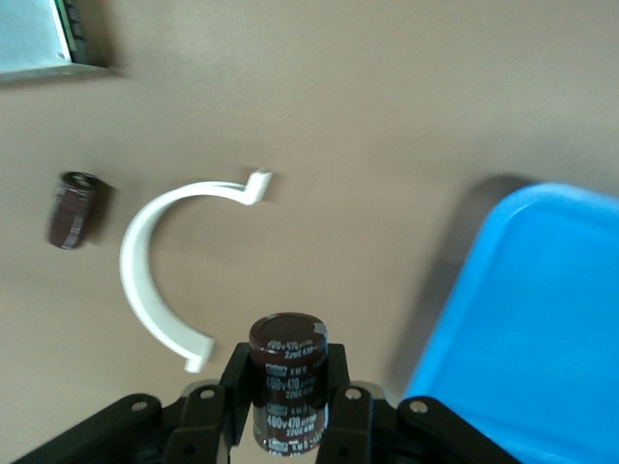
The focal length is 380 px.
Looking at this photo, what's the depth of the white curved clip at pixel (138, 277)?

32.6 cm

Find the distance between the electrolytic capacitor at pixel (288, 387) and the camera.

13.0 cm

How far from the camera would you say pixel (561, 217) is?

27.2 cm

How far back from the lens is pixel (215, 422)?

9.7 cm

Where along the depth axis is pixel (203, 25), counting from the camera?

26.5 cm

